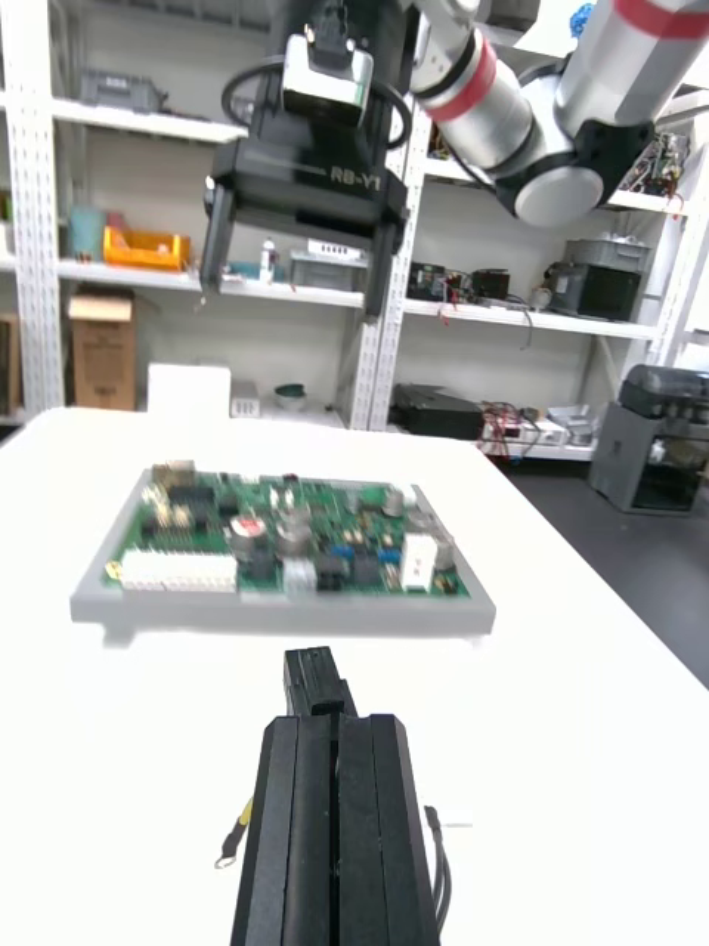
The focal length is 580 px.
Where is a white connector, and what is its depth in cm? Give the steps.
Location: (136, 569)
Endpoints: (121, 569), (236, 574)
Apparent size = √((236 − 121)² + (574 − 569)²) = 115 px
True size ≈ 5.4 cm
Depth = focal length × true size ÷ apparent size = 580 × 5.4 ÷ 115 = 27.2 cm
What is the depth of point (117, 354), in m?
2.562
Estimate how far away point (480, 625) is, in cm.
29.0
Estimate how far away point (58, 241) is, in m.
2.441
